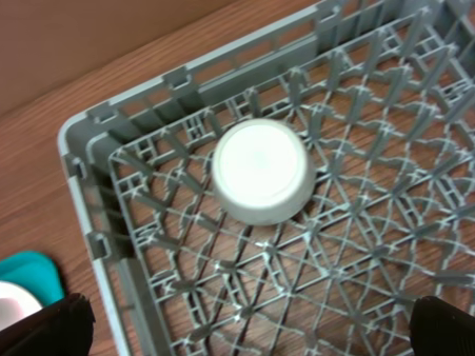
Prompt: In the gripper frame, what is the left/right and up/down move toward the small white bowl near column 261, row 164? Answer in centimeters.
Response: 0.9 to the right, then 5.1 down

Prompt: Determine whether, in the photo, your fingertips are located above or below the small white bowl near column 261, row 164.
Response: below

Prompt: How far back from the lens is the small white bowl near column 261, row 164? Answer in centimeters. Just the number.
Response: 34.6

